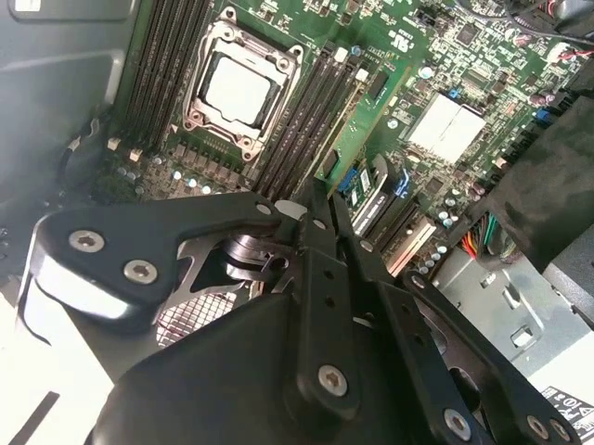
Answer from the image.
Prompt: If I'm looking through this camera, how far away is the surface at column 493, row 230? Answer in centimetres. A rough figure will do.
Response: Estimated at 29 centimetres.

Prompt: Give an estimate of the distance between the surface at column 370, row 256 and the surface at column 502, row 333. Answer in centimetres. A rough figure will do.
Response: About 18 centimetres apart.

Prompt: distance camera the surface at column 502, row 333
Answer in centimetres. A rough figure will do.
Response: 25 centimetres.

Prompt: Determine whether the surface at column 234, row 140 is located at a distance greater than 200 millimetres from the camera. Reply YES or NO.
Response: YES

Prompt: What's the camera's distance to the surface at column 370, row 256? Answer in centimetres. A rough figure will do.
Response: About 13 centimetres from the camera.

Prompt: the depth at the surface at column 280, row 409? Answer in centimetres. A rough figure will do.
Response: Roughly 6 centimetres from the viewpoint.

